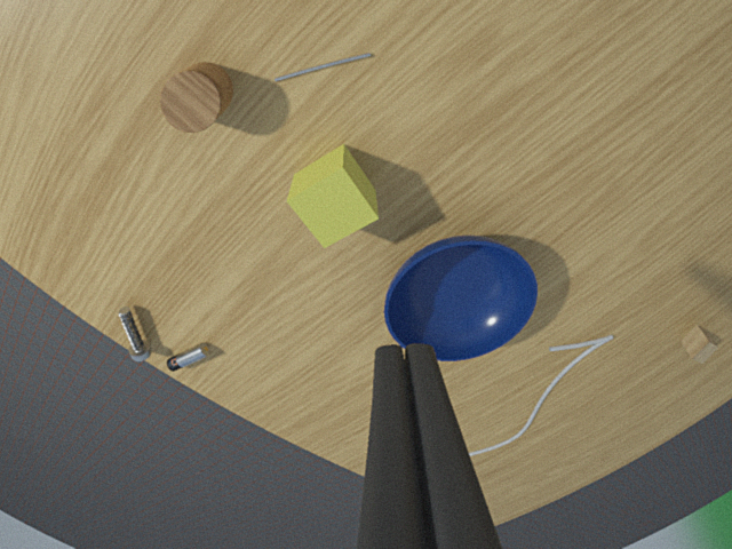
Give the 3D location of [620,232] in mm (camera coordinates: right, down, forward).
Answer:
(219, -36, 335)

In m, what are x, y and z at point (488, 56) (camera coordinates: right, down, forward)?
(0.079, -0.140, 0.253)

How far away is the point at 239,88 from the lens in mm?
262

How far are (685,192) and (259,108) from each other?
354 millimetres

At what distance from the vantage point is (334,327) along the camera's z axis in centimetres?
38.9

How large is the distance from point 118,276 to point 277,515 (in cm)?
211.7

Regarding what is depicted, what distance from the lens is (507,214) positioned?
32.4 centimetres

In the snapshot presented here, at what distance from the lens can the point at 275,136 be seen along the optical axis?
28.3cm

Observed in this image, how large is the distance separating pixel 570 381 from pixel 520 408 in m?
0.07

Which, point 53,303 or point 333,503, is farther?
point 333,503

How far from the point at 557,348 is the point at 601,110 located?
0.24 m

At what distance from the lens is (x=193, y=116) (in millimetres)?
241

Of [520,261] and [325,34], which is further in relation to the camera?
[520,261]

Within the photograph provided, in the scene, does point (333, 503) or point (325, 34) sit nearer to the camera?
point (325, 34)

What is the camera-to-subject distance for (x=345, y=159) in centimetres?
27.2

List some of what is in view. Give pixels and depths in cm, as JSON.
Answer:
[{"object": "bowl", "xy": [461, 297], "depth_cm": 36.7}, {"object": "battery", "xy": [188, 357], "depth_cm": 39.1}, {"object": "block", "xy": [699, 344], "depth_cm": 39.9}, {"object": "cylinder", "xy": [196, 96], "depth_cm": 23.4}, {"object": "bolt", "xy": [138, 343], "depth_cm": 37.8}, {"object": "cube", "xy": [333, 197], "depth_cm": 26.7}]

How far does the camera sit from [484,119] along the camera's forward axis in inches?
10.99

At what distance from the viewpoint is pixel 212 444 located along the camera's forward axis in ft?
5.25
